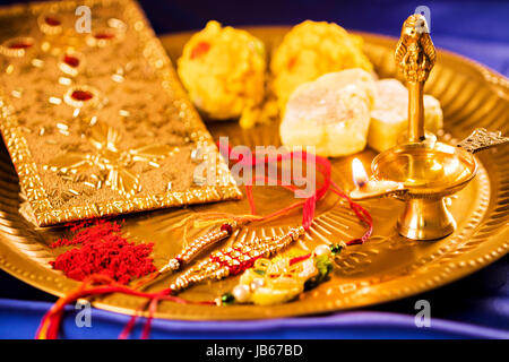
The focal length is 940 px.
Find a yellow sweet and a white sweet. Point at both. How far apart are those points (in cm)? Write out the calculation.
Yellow sweet: at (313, 55), depth: about 49.0 cm
White sweet: at (330, 113), depth: about 45.5 cm
Offset in the image plane: about 3.3 cm
Depth offset = 49.0 - 45.5 = 3.5 cm
Straight-line distance = sqrt(offset in the image plane^2 + depth offset^2) = sqrt(3.3^2 + 3.5^2) = 4.8 cm
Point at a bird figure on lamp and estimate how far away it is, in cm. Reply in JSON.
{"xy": [415, 50], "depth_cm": 38.9}
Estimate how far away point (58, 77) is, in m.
0.495
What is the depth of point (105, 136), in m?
0.462
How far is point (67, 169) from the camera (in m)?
0.438
